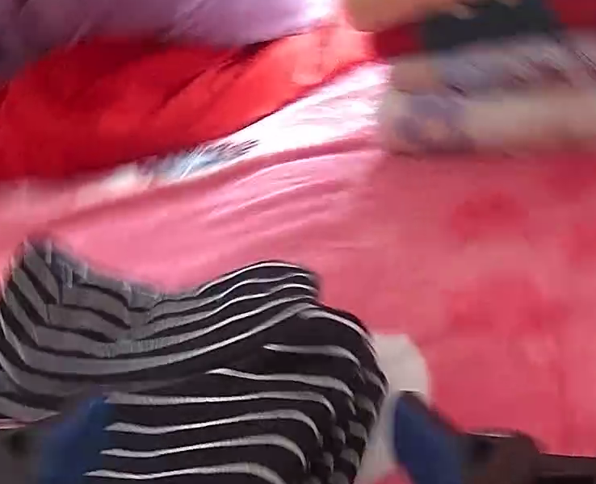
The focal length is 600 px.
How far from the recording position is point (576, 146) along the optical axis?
316 millimetres

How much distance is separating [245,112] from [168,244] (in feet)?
1.027

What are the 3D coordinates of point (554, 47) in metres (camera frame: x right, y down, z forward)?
(0.166, -0.125, 0.349)

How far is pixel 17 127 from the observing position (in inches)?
23.17

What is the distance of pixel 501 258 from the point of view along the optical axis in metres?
0.245

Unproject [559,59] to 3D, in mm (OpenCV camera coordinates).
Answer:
(169, -117, 349)

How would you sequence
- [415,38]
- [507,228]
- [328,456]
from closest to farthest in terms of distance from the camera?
[328,456] < [507,228] < [415,38]

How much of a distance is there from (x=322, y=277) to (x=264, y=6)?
0.469 meters

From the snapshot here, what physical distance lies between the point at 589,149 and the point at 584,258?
0.363ft

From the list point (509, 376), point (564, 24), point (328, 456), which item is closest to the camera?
point (328, 456)

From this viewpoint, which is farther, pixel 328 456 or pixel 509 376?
pixel 509 376

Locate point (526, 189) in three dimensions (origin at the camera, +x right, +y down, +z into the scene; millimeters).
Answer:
(116, -26, 289)

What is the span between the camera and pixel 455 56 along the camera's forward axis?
14.97 inches

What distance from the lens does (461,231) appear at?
0.272 meters

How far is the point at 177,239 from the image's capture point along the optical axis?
0.345 m

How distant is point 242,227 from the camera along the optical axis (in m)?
0.337

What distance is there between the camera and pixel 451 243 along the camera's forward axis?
26.6cm

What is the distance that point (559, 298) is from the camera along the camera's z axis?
8.36 inches

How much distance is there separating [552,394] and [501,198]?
0.436 ft

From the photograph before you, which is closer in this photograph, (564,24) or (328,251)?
(328,251)

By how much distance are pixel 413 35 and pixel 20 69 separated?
46.8 centimetres

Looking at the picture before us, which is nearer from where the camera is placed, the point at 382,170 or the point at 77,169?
the point at 382,170

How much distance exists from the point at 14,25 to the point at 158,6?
209 millimetres
